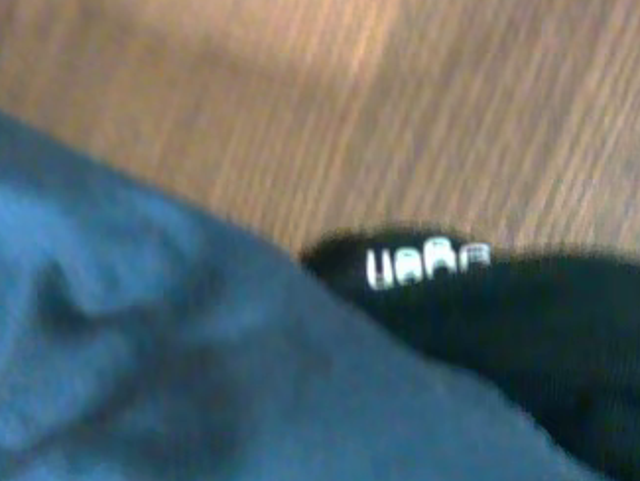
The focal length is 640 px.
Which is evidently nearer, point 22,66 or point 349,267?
point 349,267

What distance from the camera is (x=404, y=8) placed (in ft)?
0.56

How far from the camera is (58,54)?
0.660 feet

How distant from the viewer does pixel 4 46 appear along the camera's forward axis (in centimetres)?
20.8

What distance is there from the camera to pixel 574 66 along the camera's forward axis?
157mm

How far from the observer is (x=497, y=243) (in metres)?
0.16

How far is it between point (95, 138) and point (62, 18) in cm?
4.4

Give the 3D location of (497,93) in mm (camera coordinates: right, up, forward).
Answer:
(43, 36, 161)

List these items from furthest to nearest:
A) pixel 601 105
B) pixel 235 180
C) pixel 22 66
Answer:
pixel 22 66 → pixel 235 180 → pixel 601 105

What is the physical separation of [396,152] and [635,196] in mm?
56

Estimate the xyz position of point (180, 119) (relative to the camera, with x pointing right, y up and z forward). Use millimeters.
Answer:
(-41, 35, 185)

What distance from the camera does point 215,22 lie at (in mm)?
188

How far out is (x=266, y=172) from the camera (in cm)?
17.5

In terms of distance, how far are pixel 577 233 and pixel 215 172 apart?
0.10 m

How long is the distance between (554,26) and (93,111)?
131 millimetres

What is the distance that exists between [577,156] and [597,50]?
2.6 centimetres

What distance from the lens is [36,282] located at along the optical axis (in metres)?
0.17

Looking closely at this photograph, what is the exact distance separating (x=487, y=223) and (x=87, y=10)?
0.14 m

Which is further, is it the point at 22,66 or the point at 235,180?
the point at 22,66

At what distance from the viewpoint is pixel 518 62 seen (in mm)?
161

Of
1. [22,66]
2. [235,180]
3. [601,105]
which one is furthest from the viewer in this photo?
[22,66]

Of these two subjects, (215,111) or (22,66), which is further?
(22,66)

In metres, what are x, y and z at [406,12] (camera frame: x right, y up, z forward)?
(0.022, 0.059, 0.171)
